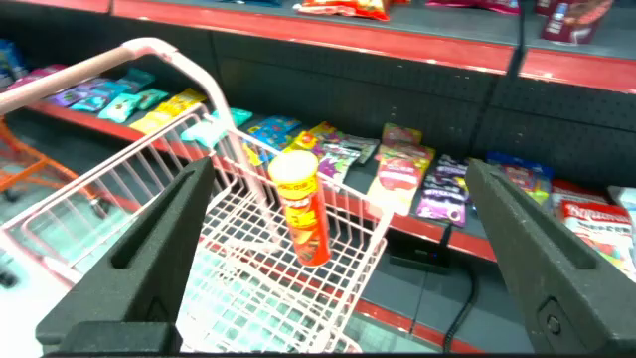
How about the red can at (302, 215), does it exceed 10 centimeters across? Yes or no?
no
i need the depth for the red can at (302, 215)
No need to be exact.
Roughly 47 centimeters from the viewpoint.
